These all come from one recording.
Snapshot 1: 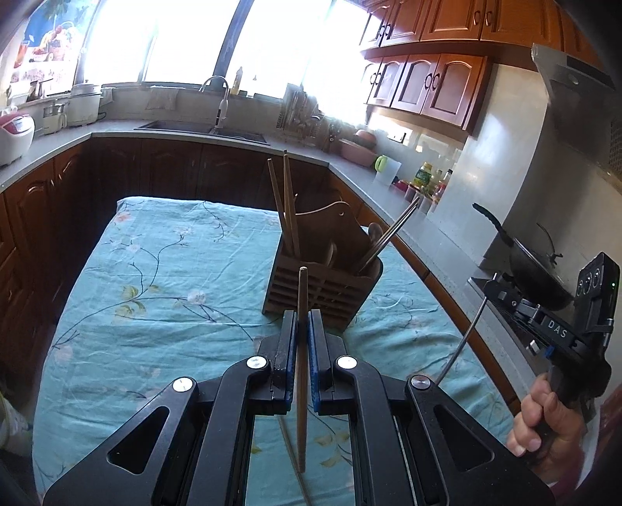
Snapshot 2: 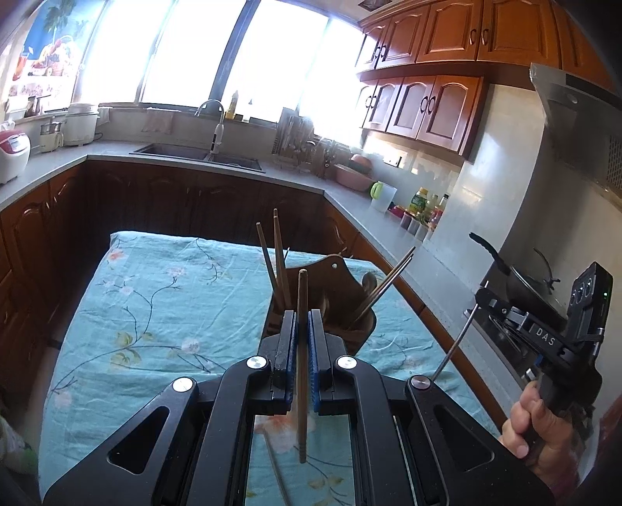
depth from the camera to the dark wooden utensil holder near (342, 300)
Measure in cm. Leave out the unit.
35.2
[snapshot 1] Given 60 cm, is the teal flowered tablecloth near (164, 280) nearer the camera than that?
Yes.
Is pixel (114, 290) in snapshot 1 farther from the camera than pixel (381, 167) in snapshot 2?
No.
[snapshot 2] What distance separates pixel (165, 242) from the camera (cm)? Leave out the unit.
52.5
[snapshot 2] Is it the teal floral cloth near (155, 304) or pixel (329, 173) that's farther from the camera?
pixel (329, 173)
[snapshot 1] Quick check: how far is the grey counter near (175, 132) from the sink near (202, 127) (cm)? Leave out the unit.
39.2
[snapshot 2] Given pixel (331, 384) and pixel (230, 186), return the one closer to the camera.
pixel (331, 384)
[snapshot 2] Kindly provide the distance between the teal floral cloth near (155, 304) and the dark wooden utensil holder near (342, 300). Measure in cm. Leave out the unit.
32.3
